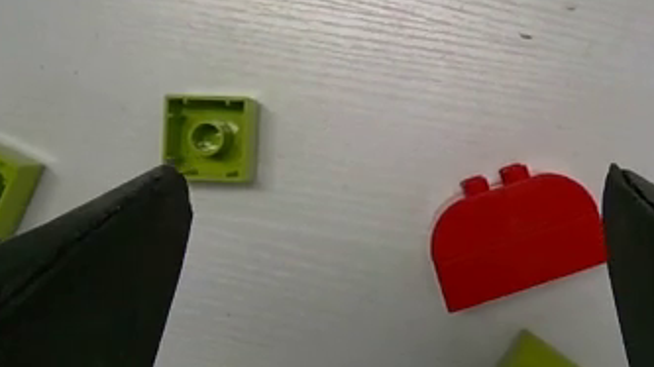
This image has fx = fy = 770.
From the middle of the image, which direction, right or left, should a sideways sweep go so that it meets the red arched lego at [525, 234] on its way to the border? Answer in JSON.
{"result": "right"}
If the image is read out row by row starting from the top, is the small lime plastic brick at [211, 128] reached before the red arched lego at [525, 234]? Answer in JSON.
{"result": "yes"}
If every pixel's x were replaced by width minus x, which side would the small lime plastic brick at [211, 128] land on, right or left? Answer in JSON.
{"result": "right"}
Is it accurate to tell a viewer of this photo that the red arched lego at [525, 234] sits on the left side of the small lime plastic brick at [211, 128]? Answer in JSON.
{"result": "no"}
